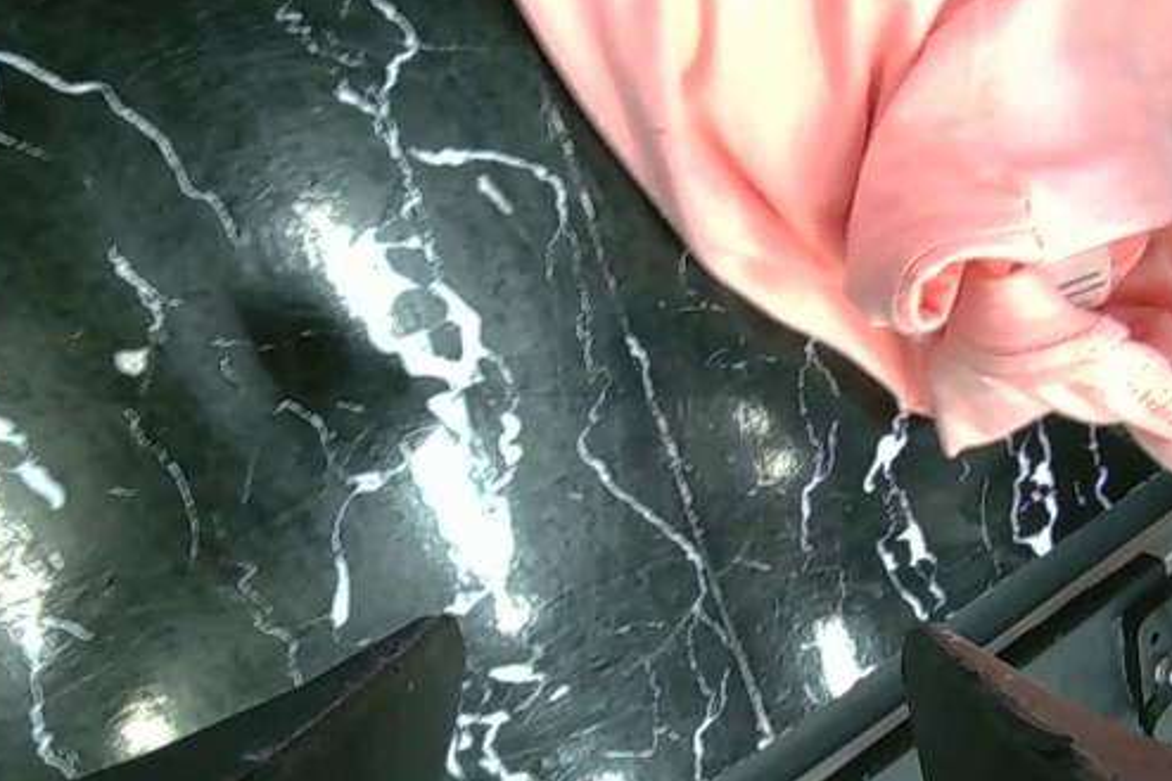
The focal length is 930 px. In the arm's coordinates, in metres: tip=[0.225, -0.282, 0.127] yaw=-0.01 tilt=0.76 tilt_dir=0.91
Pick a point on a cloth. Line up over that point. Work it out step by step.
Cloth: at (966, 164)
Going straight down, the gripper lands at: (467, 492)
Error right in the picture: about 0.104 m
Error up in the picture: about 0.084 m
Picture right, in the arm's axes = (cos(yaw), sin(yaw)) = (cos(-0.01), sin(-0.01)) = (1.000, -0.010)
Picture up, in the arm's axes = (-sin(yaw), cos(yaw)) = (0.010, 1.000)
Move = error right * picture right + error up * picture up = 0.104 * (1.000, -0.010) + 0.084 * (0.010, 1.000) = (0.105, 0.083) m
New position = tip + move = (0.225, -0.282) + (0.105, 0.083) = (0.330, -0.199) m
Length of the move = sqrt(0.105^2 + 0.083^2) = 0.134 m
Lined up before the move (within 0.02 m)? 0.134 >= 0.02, so no
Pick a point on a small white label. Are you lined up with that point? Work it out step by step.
Small white label: at (1083, 278)
Going straight down, the gripper lands at: (467, 492)
Error right in the picture: about 0.150 m
Error up in the picture: about 0.058 m
Picture right, in the arm's axes = (cos(yaw), sin(yaw)) = (cos(-0.01), sin(-0.01)) = (1.000, -0.010)
Picture up, in the arm's axes = (-sin(yaw), cos(yaw)) = (0.010, 1.000)
Move = error right * picture right + error up * picture up = 0.150 * (1.000, -0.010) + 0.058 * (0.010, 1.000) = (0.151, 0.057) m
New position = tip + move = (0.225, -0.282) + (0.151, 0.057) = (0.376, -0.225) m
Length of the move = sqrt(0.151^2 + 0.057^2) = 0.161 m
Lined up (within 0.02 m)? 0.161 >= 0.02, so no
